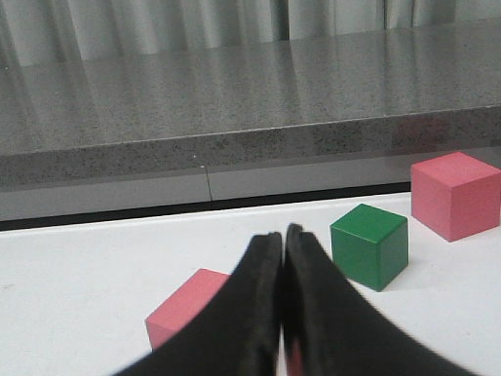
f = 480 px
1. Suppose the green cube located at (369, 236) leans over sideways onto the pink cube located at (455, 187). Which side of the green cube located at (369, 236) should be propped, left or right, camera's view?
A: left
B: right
B: right
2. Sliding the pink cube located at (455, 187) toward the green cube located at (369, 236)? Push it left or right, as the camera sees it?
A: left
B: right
A: left
